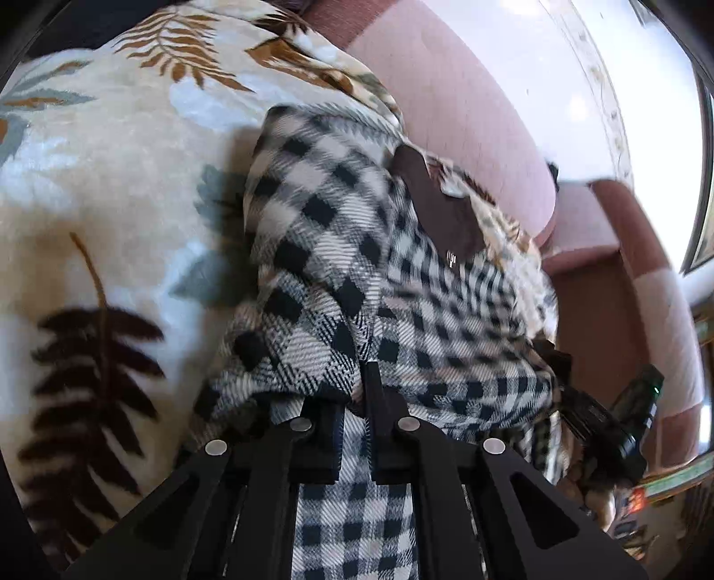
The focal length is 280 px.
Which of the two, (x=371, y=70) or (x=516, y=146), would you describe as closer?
(x=371, y=70)

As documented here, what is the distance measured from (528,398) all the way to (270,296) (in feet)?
0.683

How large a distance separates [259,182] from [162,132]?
80 millimetres

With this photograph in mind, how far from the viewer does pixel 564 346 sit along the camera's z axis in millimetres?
661

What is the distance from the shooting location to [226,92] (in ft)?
0.502

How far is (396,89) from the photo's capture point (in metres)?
0.337

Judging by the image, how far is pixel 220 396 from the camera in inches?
3.57

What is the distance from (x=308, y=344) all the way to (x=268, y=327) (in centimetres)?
1.6

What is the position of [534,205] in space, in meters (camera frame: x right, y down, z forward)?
(0.434, -0.230, 0.539)

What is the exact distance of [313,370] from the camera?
9.5 cm

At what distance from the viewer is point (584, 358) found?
603 mm

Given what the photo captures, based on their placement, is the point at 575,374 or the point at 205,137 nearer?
the point at 205,137

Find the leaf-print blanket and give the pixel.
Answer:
(112, 178)

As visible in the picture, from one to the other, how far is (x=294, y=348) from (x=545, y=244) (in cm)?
86.6

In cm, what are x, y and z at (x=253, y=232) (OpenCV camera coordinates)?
(-5.0, -3.3, 12.5)

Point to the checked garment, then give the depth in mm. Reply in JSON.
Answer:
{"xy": [339, 249], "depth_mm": 121}

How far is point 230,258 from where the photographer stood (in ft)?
0.430

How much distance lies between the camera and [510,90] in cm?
49.2

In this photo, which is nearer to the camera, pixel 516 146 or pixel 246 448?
pixel 246 448
